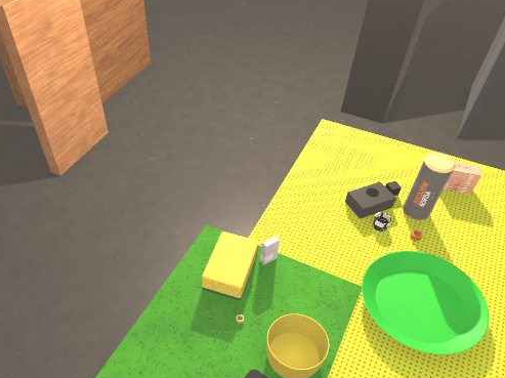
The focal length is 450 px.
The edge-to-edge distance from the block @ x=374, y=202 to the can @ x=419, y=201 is 0.019 meters.
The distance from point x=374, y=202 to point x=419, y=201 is 0.081 meters.
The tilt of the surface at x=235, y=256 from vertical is 90 degrees.
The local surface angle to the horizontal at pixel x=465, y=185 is 90 degrees.
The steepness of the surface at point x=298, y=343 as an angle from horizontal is 0 degrees.
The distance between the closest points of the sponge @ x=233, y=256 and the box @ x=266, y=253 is 0.008 meters.
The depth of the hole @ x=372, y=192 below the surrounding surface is 0.014 meters.
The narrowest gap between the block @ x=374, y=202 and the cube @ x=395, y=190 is 0.014 meters.
